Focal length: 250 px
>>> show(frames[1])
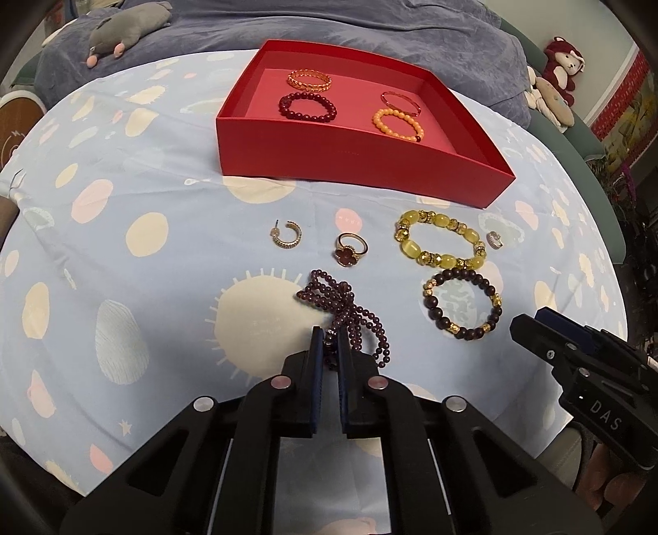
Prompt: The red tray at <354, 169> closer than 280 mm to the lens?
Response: yep

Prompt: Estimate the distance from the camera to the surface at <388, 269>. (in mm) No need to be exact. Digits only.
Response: 160

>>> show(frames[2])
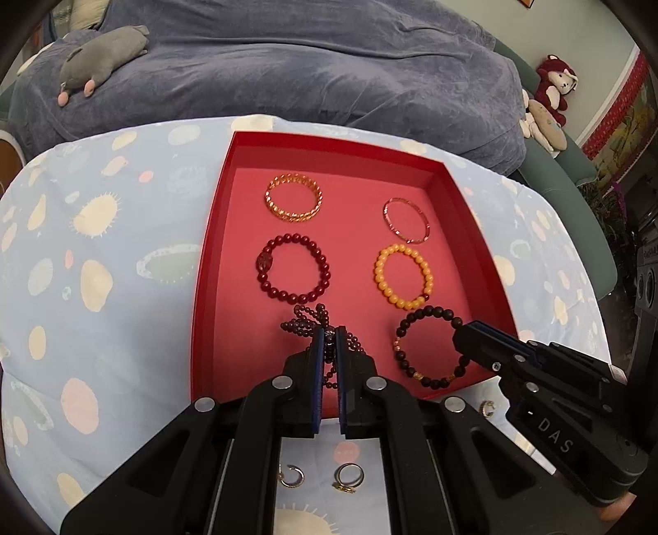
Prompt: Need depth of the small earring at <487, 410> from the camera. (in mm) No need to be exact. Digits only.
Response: 179

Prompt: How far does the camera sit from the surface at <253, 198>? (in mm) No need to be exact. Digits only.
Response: 232

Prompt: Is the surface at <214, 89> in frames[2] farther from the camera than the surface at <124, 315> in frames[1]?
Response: yep

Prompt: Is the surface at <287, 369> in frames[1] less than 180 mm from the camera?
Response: yep

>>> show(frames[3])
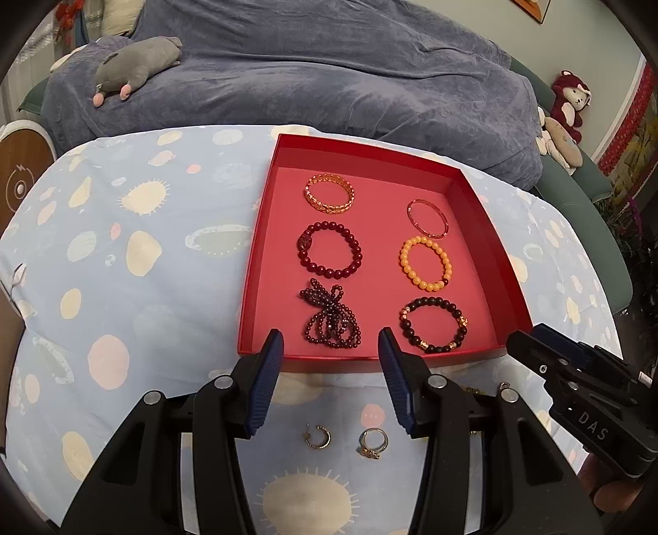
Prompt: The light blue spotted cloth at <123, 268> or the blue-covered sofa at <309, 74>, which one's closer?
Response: light blue spotted cloth

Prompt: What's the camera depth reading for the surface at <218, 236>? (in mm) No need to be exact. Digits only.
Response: 221

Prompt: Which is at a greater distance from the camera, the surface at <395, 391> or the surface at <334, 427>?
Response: surface at <334, 427>

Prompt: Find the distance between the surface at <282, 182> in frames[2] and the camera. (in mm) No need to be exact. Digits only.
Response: 251

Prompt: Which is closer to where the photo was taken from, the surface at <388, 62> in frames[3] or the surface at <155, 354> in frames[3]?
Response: surface at <155, 354> in frames[3]

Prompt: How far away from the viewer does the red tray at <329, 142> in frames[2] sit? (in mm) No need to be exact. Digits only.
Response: 237

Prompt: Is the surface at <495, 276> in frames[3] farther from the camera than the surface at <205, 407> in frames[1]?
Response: yep

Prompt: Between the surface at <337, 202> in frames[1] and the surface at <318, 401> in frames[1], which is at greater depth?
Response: surface at <337, 202> in frames[1]

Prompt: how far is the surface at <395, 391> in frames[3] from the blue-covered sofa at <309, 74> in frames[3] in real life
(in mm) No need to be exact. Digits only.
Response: 927

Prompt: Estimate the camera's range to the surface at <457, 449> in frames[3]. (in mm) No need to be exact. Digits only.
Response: 46

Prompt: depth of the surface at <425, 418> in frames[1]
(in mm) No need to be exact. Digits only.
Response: 66

